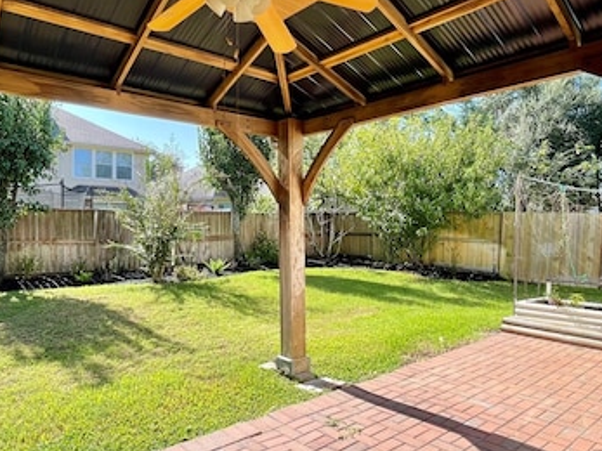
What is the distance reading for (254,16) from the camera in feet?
6.94

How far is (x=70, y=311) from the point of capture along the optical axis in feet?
22.3

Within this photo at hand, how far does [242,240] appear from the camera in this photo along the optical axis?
12516 millimetres

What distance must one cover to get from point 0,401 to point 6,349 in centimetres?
144

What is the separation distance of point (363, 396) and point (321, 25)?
120 inches

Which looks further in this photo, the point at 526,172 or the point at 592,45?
the point at 526,172

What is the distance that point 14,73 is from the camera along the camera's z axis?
3212 millimetres

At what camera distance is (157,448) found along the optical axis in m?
3.15

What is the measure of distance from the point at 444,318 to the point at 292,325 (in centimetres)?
332

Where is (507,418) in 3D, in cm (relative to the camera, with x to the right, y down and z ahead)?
(161, 152, 371)

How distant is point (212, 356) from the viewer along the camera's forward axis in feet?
16.7

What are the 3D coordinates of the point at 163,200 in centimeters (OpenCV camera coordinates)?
(-271, -49, 927)

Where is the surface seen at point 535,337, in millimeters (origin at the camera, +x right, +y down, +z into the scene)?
(3056, 1467, 6199)

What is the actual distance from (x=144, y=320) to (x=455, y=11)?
5451mm

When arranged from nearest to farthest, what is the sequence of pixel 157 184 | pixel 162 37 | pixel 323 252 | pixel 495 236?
pixel 162 37 < pixel 157 184 < pixel 495 236 < pixel 323 252

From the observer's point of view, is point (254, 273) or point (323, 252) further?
point (323, 252)

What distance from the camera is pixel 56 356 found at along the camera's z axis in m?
4.88

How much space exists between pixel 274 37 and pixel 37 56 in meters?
1.96

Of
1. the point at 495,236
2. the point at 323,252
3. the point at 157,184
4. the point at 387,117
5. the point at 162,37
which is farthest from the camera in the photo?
the point at 323,252

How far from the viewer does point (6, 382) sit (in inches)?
165

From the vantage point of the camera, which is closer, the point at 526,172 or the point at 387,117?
the point at 387,117

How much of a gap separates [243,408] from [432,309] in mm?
4617

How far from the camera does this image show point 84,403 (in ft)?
12.5
